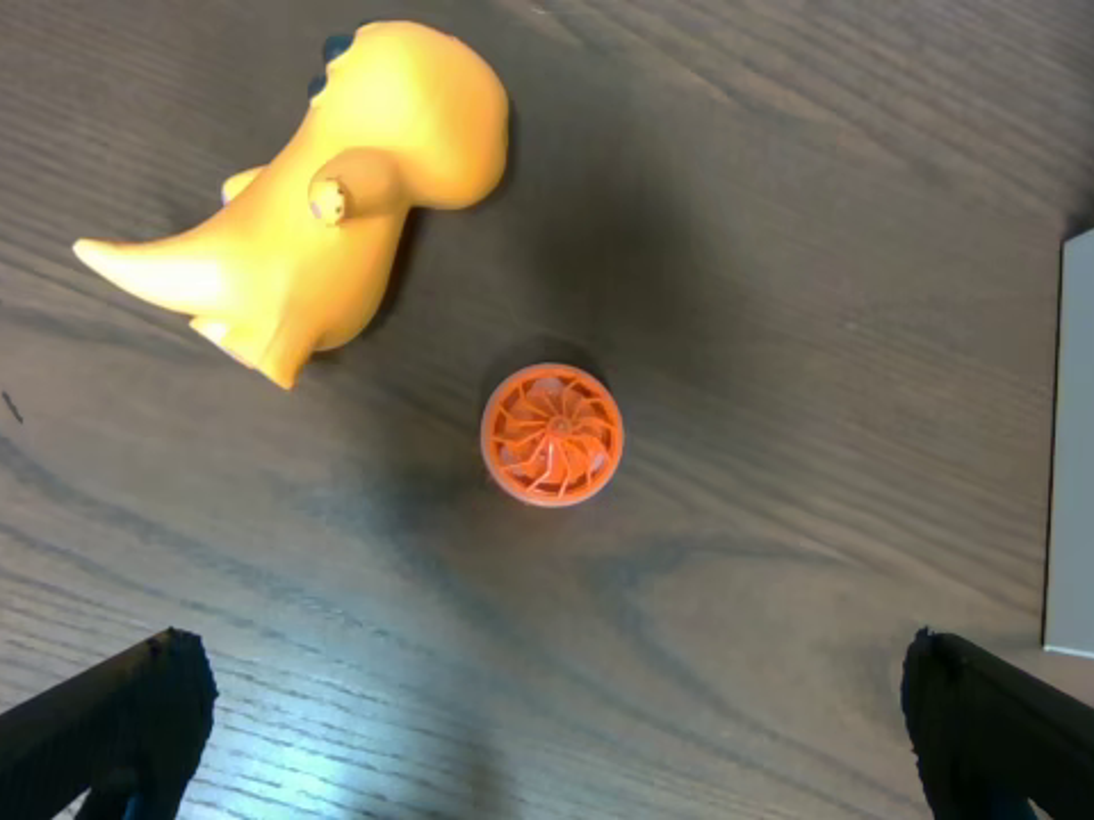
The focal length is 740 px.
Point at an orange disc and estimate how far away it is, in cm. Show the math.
Pixel: (552, 431)
Opposite edges: (482, 436), (623, 436)
Size in pixels = 623 − 482 = 141 px
Real size ≈ 5.1 cm
Distance = focal length × real size ÷ size in pixels = 740 × 5.1 ÷ 141 = 26.8 cm
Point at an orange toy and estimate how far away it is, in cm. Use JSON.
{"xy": [274, 272], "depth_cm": 22.4}
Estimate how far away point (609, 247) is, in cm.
30.7
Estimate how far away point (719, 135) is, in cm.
32.4
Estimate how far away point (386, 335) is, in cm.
28.6
